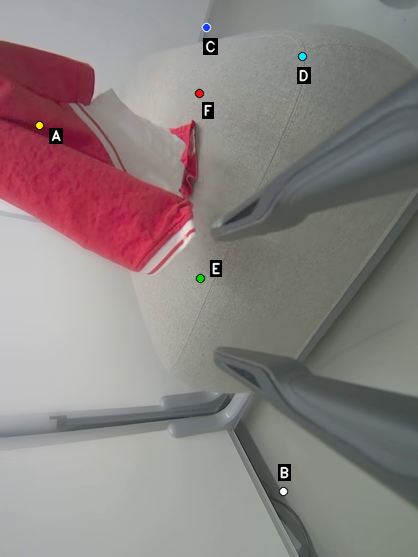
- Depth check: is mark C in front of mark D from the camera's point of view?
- No.
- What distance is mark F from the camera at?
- Roughly 438 mm.
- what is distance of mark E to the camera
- Roughly 407 mm.
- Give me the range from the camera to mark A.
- Roughly 243 mm.
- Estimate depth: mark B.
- Roughly 655 mm.
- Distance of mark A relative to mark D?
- Roughly 273 mm.
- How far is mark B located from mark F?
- Roughly 846 mm.
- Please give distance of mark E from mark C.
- Roughly 1490 mm.
